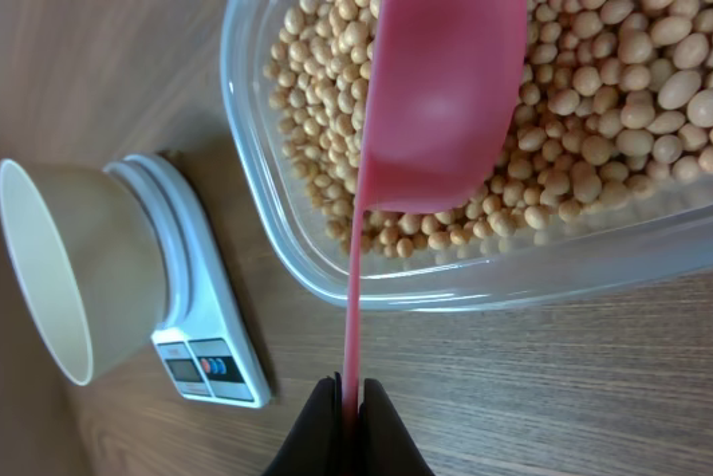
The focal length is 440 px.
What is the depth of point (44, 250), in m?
0.367
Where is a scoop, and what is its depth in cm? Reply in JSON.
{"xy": [449, 44], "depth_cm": 9.8}
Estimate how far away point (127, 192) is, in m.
0.306
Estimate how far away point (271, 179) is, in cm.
15.7
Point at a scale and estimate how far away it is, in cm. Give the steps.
Position in the image: (201, 342)
Opposite edges: (133, 154), (224, 402)
Size in the image = √((224 − 133)² + (402 − 154)²) = 264 px
Real size ≈ 21.2 cm
Depth = focal length × real size / size in the image = 440 × 21.2 / 264 = 35.3 cm
